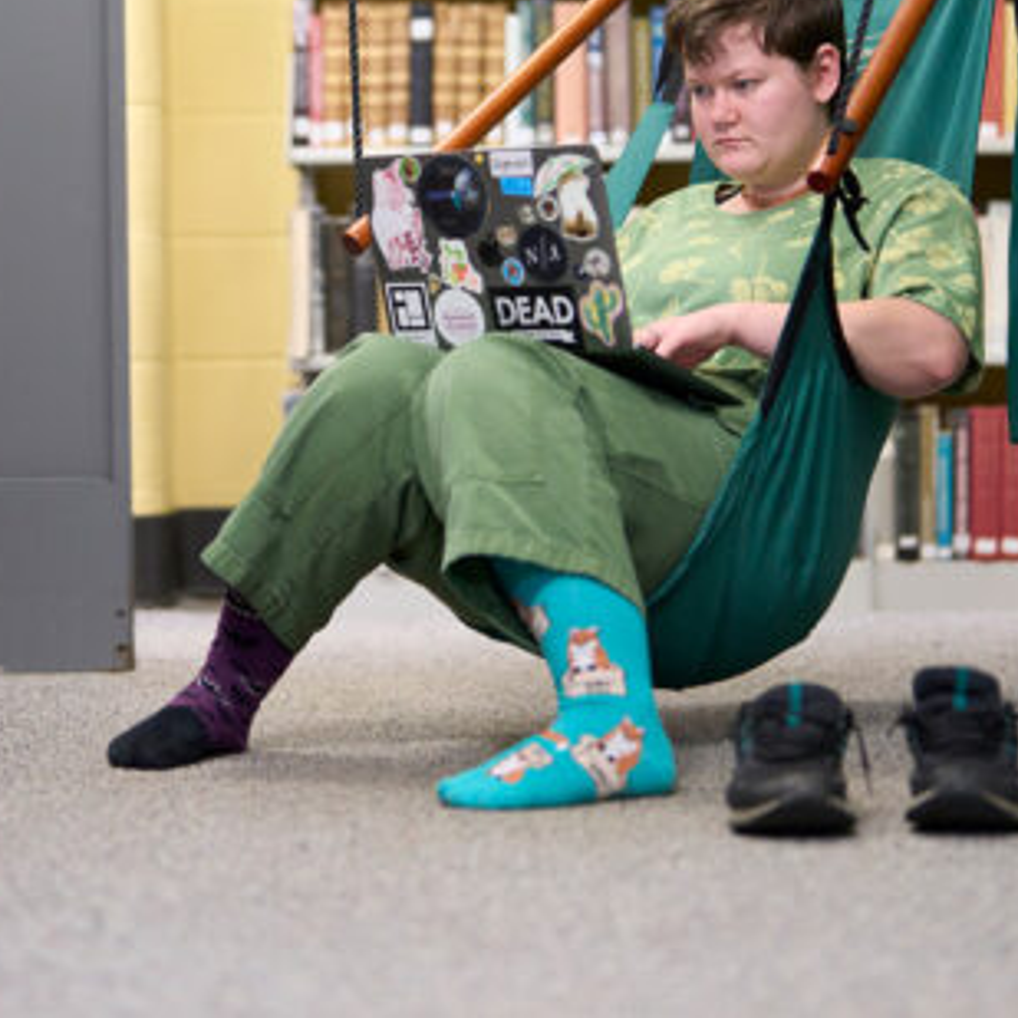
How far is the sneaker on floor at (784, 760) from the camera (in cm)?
205.7
